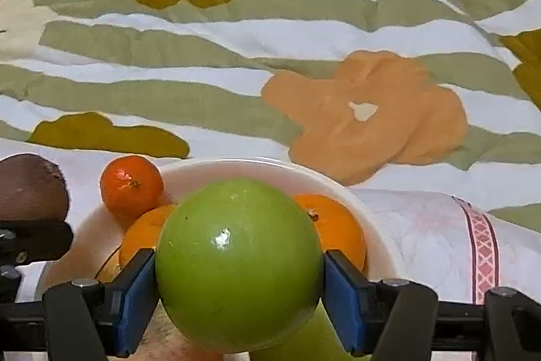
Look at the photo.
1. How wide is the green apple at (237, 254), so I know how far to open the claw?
~44 millimetres
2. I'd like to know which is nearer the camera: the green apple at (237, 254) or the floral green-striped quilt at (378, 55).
the green apple
